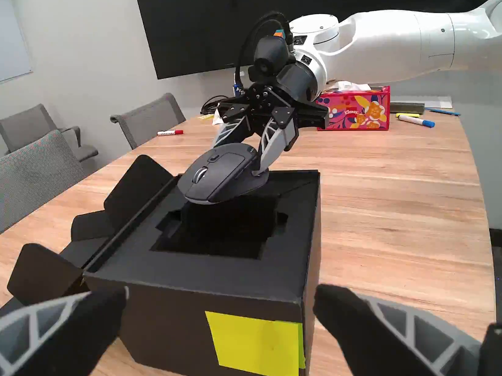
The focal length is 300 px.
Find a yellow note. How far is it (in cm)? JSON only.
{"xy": [257, 345], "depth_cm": 24.5}
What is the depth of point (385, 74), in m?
0.386
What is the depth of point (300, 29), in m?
0.399
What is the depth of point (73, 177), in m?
1.035
